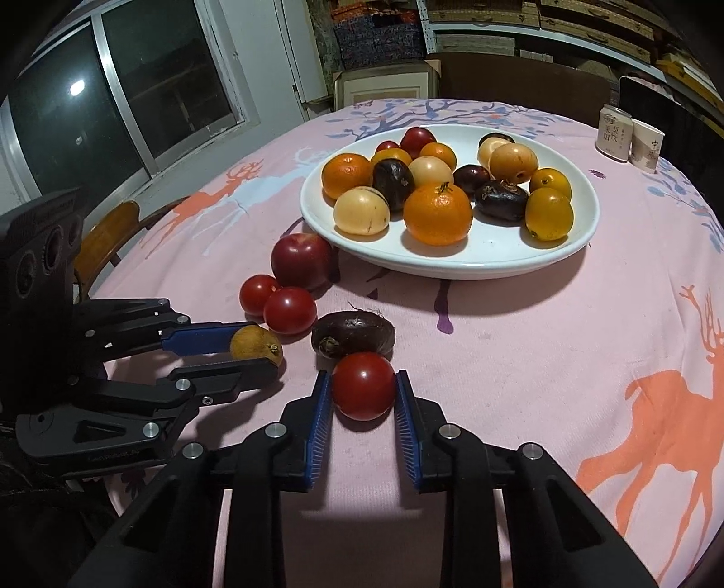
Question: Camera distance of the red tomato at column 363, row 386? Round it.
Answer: 4 in

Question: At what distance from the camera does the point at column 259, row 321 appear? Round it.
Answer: 7 in

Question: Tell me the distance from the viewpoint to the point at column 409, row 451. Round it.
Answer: 3 in

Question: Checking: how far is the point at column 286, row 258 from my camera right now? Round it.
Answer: 7 in

